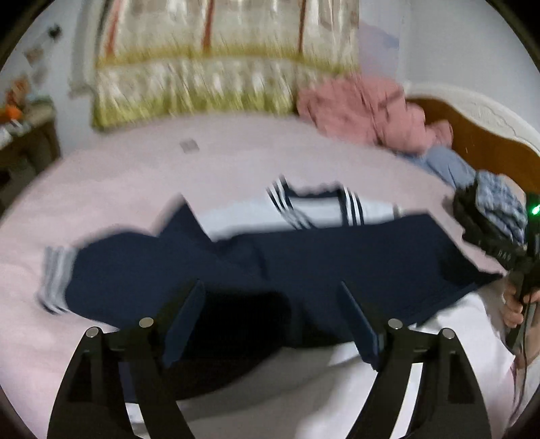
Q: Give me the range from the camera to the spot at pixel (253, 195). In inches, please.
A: 14.6 inches
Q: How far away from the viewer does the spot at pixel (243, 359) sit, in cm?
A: 15.3 centimeters
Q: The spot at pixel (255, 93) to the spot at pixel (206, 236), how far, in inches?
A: 39.6 inches
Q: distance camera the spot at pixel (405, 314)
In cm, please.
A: 19.5 centimeters
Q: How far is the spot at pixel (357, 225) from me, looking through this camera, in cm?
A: 32.8 centimeters
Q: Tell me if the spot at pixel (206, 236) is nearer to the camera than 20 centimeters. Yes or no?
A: No
